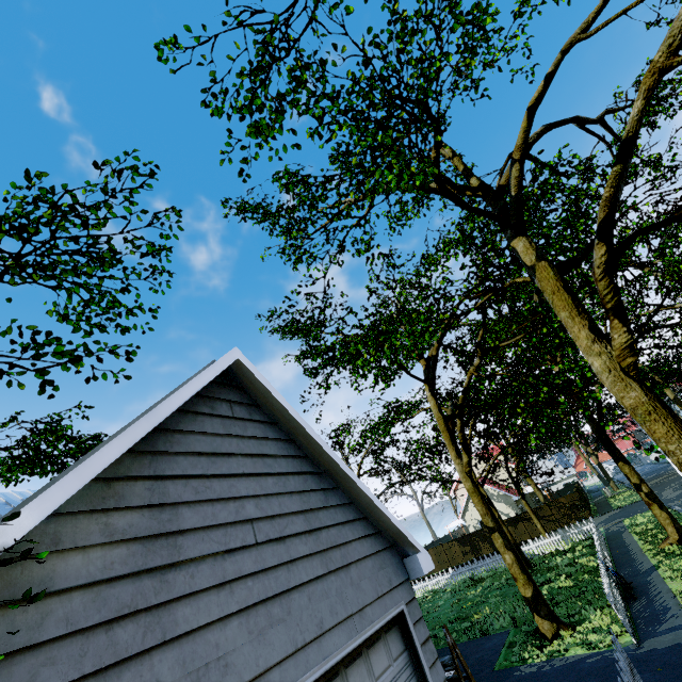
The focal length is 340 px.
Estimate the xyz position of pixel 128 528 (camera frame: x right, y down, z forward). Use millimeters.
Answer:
(-1750, 1539, 2807)

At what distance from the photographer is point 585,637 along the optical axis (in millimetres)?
9211

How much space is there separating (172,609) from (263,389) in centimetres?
260

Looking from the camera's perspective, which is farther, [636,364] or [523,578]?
[523,578]

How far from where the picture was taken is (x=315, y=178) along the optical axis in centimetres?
734

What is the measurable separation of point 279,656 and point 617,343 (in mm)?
6039

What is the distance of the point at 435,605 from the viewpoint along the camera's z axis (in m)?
19.6

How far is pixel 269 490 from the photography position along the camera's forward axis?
13.8 feet

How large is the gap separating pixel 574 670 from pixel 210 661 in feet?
32.4

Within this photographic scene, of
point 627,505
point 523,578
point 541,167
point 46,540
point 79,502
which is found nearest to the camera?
point 46,540

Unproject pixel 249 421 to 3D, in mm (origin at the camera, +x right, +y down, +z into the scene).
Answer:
(-1245, 1100, 4660)

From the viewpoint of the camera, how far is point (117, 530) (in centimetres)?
274

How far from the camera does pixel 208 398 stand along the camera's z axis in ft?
14.1

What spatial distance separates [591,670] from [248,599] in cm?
947

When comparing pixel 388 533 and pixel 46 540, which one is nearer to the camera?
pixel 46 540

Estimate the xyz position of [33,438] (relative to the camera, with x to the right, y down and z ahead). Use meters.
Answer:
(-4.00, 1.27, 4.44)

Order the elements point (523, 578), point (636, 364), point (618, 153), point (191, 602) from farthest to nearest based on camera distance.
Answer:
point (523, 578) → point (636, 364) → point (618, 153) → point (191, 602)

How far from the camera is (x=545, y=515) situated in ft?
104

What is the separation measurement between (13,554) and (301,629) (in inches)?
105

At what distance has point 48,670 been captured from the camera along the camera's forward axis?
2.06 metres

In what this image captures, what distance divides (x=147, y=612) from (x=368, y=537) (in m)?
3.43

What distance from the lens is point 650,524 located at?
18.8 metres

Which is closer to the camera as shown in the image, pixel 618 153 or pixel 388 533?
pixel 618 153
